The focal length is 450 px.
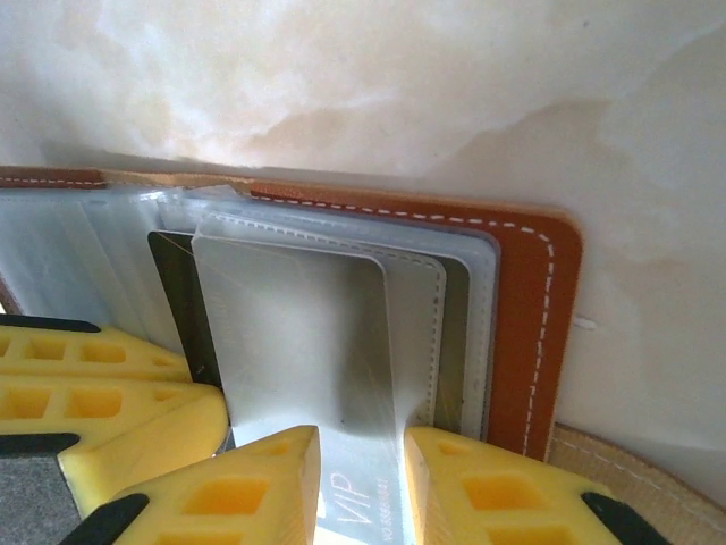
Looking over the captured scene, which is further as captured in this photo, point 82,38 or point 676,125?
point 82,38

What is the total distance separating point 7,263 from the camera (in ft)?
0.418

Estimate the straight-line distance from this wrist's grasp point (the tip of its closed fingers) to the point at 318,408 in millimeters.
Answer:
13

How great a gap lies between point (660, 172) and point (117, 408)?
107mm

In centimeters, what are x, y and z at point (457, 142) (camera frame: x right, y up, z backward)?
(1.4, 2.0, -6.5)

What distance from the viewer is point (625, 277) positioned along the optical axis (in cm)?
6.3

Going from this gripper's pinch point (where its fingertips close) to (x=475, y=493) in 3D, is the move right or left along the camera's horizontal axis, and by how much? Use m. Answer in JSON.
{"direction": "right", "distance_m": 0.017}

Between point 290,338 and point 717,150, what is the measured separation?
7.3cm

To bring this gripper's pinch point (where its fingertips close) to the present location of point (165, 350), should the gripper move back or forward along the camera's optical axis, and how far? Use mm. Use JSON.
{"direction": "forward", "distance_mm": 23}

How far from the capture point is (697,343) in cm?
6.3

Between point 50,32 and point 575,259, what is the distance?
4.39 inches

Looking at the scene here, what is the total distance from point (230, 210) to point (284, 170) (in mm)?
12

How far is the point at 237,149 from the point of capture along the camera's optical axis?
8.5 cm

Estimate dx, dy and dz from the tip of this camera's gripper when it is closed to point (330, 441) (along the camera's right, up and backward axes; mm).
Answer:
(-8, -2, -9)

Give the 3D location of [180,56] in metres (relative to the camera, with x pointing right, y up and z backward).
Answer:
(-0.033, 0.040, -0.080)

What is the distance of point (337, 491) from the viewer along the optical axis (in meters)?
0.110

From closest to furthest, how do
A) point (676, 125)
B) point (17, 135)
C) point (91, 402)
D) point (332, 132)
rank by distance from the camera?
point (676, 125) < point (332, 132) < point (91, 402) < point (17, 135)

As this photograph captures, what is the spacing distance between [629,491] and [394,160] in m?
0.069

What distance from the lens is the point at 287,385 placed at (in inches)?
3.84

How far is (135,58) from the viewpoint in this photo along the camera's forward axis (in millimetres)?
85

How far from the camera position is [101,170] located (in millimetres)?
100

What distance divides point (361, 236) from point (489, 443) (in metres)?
0.046

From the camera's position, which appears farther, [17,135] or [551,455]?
[17,135]

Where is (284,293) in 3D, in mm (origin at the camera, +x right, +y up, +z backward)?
(-15, -3, -85)

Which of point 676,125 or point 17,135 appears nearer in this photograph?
point 676,125

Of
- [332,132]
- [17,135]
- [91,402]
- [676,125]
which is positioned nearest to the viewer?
[676,125]

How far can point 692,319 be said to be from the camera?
6.1 centimetres
